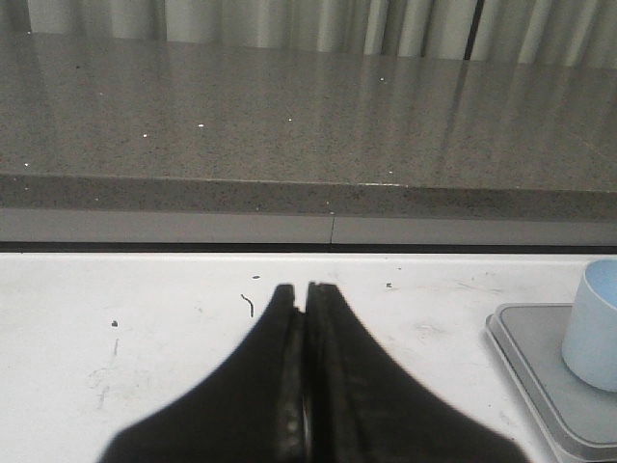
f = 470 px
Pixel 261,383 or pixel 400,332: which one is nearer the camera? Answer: Pixel 261,383
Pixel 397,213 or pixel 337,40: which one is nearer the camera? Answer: Pixel 397,213
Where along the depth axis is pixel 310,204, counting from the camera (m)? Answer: 0.528 m
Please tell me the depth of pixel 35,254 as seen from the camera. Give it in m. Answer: 0.523 m
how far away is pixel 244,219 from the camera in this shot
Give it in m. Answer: 0.535 m
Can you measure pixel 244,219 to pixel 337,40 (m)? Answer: 0.699 m
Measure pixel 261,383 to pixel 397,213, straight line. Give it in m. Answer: 0.483 m
